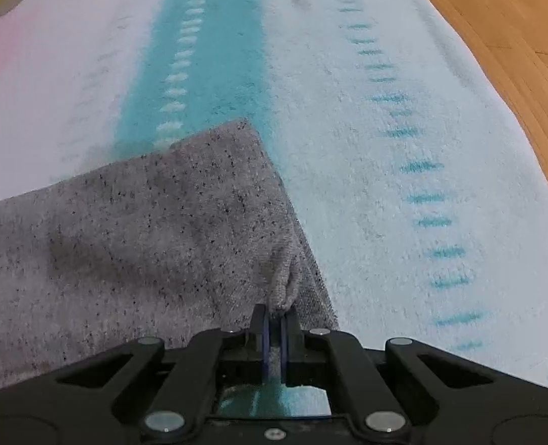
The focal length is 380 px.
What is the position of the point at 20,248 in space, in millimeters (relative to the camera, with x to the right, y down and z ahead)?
(-149, 15, 184)

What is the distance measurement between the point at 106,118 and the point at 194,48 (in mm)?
96

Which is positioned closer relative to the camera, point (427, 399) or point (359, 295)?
point (427, 399)

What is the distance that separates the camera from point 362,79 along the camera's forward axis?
256 mm

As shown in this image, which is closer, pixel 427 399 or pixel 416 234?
pixel 427 399

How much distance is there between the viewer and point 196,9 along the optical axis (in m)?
0.320

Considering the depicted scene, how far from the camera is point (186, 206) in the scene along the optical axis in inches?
7.35

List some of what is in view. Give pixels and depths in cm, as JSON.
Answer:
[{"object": "towel-covered bed", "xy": [393, 104], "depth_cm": 24.4}]

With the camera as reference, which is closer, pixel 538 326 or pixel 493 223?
pixel 538 326

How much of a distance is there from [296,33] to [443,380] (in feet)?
0.957

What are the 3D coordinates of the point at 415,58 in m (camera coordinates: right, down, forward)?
(0.114, -0.134, 0.269)

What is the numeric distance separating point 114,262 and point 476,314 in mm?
187

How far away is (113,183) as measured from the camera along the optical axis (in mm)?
200

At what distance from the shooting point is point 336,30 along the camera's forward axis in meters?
0.289

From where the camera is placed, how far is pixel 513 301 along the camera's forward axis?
0.171 meters

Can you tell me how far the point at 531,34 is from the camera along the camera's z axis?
35.37 inches

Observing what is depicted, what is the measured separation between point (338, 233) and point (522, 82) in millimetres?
936

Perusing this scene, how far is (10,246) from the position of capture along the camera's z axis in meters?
0.185
